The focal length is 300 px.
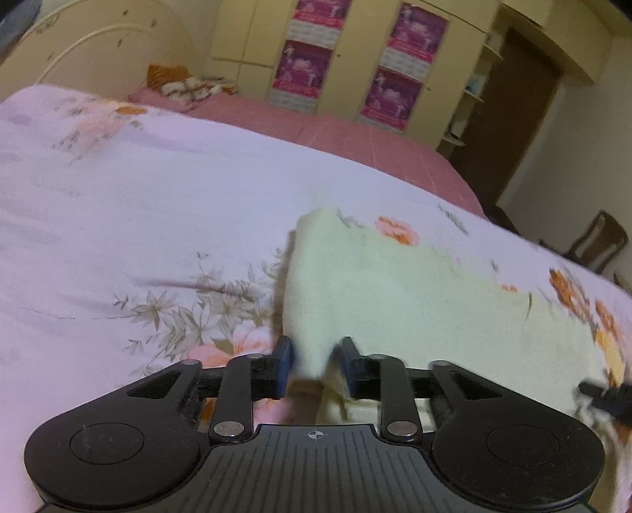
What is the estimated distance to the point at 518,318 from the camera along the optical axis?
0.271 m

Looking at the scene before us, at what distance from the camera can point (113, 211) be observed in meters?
0.212

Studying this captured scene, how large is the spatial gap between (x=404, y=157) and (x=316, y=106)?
112.6 cm

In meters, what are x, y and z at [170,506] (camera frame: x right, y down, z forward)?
(-0.025, 0.041, 0.035)

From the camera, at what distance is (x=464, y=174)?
2.785 meters

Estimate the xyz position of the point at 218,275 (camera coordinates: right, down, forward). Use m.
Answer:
(-0.070, 0.001, 0.205)

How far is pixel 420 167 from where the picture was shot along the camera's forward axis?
4.623 ft

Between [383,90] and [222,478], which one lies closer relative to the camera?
[222,478]

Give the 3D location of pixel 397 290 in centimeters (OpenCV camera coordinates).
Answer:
(6.8, 1.4, 24.1)

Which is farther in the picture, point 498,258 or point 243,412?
point 498,258

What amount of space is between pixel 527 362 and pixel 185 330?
29.4 cm

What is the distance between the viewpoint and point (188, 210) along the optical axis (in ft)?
0.795

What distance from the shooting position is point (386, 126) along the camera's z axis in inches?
86.52

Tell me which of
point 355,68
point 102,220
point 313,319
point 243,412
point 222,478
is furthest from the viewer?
point 355,68

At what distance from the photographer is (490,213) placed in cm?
286.2

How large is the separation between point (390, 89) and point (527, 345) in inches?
92.63

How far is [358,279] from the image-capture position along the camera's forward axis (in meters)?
0.231

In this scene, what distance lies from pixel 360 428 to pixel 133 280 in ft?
0.595

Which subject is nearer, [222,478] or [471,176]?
[222,478]

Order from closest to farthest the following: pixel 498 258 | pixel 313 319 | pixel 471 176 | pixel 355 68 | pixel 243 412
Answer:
pixel 243 412
pixel 313 319
pixel 498 258
pixel 355 68
pixel 471 176

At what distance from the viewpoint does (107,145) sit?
269mm

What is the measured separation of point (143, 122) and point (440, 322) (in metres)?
0.440

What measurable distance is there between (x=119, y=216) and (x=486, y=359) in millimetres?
336
